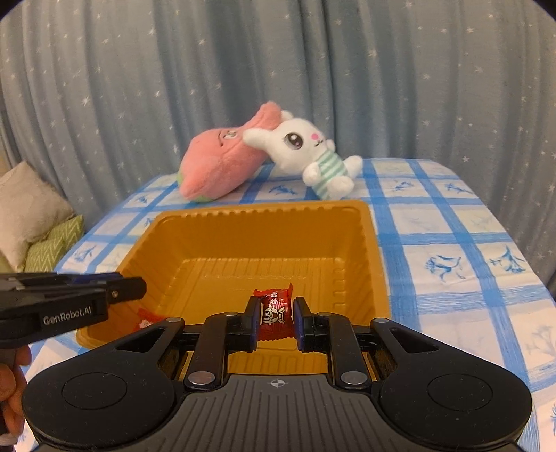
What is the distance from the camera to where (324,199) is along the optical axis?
403mm

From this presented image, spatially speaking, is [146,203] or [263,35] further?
[146,203]

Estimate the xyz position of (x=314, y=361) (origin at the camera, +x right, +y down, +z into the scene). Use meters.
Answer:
(0.032, 0.104, 0.206)

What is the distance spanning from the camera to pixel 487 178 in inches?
21.49

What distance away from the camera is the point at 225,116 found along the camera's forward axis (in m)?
0.641

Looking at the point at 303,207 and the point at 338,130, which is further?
the point at 338,130

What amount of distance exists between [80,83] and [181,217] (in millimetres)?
757

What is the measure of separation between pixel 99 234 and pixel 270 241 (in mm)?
392

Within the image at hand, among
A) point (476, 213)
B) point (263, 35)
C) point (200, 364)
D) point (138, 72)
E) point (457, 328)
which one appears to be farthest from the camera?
point (138, 72)

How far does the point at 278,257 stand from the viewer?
0.316 meters

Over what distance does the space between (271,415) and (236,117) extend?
28.87 inches

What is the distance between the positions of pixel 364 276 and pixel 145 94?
0.739m

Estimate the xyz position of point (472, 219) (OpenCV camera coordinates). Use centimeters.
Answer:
(30.7, -3.4, 32.5)

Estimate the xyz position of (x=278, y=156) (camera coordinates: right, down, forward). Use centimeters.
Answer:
(0.2, -12.6, 37.3)

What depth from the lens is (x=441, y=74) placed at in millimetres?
450

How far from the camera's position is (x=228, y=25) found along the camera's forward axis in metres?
0.500

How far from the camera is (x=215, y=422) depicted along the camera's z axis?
4.2 centimetres

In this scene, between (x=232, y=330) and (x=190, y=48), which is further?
(x=190, y=48)

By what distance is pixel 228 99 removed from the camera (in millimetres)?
623

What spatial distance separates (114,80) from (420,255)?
2.913 feet

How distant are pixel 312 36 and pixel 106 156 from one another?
73.7cm

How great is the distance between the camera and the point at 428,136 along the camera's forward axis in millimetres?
558

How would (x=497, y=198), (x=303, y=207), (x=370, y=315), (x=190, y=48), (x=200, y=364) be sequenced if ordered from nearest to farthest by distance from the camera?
(x=200, y=364) < (x=370, y=315) < (x=303, y=207) < (x=190, y=48) < (x=497, y=198)
